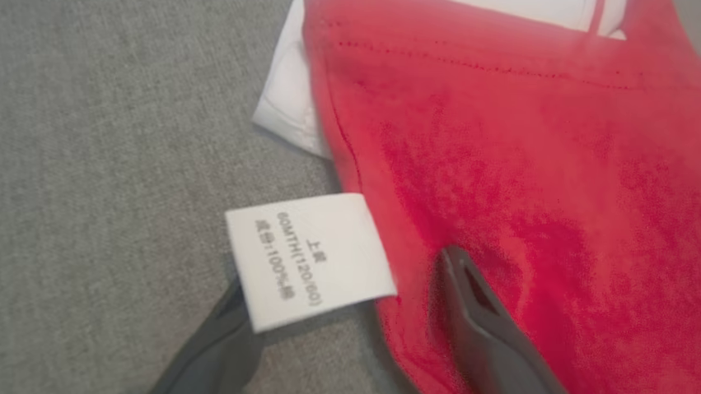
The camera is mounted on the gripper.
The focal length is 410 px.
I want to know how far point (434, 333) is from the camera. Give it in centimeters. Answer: 9.0 centimeters
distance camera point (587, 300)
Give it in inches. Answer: 3.6 inches
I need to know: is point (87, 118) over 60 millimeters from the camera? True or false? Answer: True
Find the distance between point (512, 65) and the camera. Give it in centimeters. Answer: 12.0 centimeters
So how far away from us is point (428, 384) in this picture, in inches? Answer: 3.4 inches
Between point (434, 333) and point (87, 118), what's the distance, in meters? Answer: 0.107 meters
